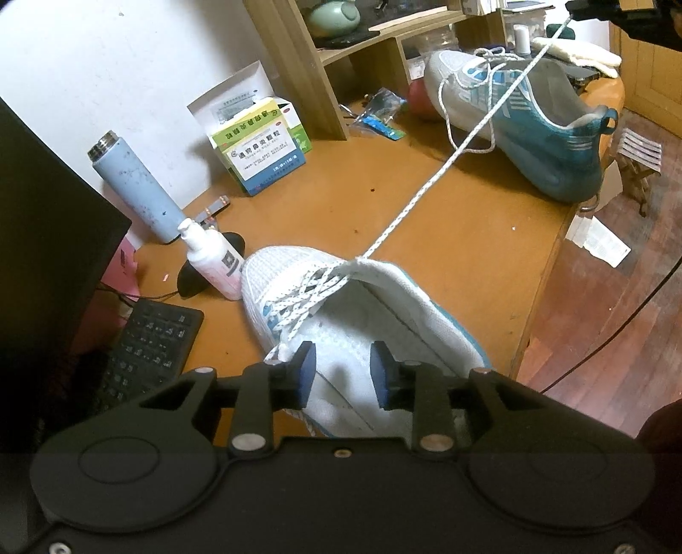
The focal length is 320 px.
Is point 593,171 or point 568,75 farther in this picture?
point 568,75

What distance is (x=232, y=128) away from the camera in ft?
1.249

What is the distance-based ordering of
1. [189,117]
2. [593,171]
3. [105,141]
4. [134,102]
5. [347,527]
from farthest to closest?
[189,117], [134,102], [105,141], [593,171], [347,527]

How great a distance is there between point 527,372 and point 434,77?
91.3cm

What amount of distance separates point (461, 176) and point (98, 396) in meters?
0.530

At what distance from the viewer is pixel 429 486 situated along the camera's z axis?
1.86 inches

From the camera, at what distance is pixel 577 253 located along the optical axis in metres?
1.009

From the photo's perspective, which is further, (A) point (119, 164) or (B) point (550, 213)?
(A) point (119, 164)

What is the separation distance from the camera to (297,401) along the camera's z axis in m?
0.096

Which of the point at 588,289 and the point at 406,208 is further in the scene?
the point at 588,289

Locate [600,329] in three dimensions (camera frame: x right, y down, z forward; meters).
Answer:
(0.900, 0.186, 0.826)

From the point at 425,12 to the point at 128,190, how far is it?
59.8 centimetres

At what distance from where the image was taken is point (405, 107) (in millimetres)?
469

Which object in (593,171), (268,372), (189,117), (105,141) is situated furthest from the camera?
(189,117)

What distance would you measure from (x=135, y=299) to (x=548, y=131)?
22.27 inches

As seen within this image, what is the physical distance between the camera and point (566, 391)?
780 mm

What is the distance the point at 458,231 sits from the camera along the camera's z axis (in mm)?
303

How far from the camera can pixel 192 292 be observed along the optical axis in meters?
0.378

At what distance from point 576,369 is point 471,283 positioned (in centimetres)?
89.5

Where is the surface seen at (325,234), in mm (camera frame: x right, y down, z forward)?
(-20, -48, 363)

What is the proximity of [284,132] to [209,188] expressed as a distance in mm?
213

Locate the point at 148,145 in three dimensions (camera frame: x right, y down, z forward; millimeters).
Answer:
(-343, -230, 451)

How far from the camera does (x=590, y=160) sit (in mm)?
226
